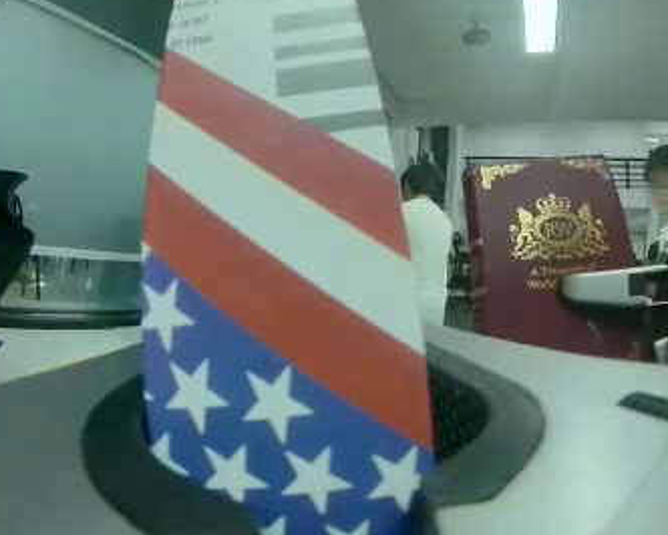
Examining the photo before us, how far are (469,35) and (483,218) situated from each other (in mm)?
1927

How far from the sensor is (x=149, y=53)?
1292 millimetres

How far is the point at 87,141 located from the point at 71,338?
0.994 meters

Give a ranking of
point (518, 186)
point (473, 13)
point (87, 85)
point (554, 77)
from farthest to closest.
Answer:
point (554, 77), point (473, 13), point (87, 85), point (518, 186)

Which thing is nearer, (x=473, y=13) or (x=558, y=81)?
(x=473, y=13)

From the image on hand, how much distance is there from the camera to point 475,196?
10.92 inches

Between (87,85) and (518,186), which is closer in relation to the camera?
(518,186)

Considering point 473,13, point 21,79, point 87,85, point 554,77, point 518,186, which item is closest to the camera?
point 518,186

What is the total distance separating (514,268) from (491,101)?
11.644ft

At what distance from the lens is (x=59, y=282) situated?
51.34 inches

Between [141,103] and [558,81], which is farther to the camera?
[558,81]

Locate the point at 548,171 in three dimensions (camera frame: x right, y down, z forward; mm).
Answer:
(213, -81, 261)

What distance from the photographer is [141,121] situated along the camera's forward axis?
1359 mm

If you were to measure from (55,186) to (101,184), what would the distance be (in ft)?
0.800

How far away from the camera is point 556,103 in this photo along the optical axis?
258.6cm

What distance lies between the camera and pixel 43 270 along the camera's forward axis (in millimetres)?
1214

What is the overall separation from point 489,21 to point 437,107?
59.64 inches

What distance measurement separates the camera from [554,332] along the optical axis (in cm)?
24.5

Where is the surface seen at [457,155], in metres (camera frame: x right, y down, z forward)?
(3.090, -2.582, 6.907)

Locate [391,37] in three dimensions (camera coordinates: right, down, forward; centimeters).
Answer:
(53.2, -185.3, 203.0)

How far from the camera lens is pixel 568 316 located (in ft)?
0.801

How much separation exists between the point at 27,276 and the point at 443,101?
13.011ft

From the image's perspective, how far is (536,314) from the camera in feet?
0.820
